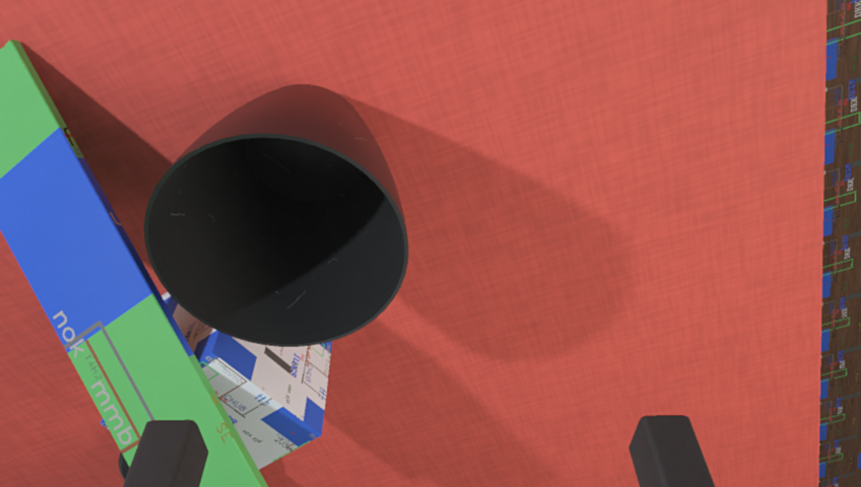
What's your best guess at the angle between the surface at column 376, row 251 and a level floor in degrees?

roughly 80°

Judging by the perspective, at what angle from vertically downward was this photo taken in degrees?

roughly 35°

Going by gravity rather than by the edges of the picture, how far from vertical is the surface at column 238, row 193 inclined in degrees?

roughly 14°

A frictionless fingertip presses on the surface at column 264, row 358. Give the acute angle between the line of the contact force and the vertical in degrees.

roughly 90°

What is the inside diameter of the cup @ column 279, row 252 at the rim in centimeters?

roughly 9.4 cm

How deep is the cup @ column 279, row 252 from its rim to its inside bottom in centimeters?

roughly 8.9 cm

